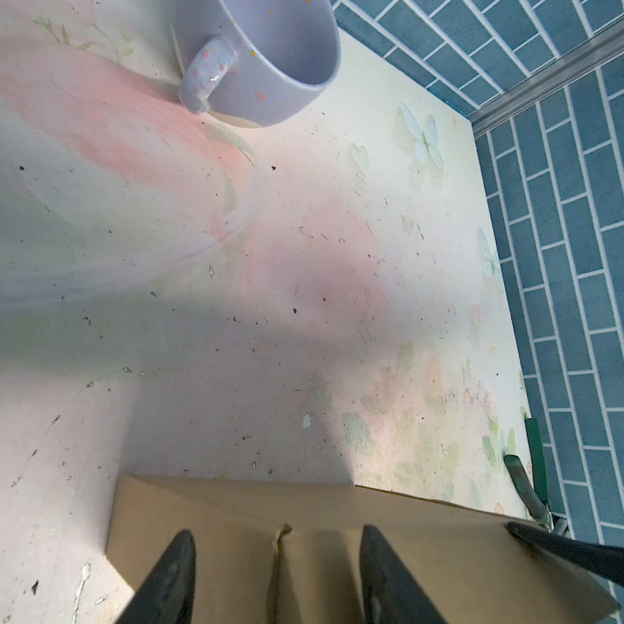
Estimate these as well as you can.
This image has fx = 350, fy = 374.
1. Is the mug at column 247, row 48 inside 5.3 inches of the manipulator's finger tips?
no
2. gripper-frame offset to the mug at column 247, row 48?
0.5 inches left, 5.5 inches up and 7.6 inches forward
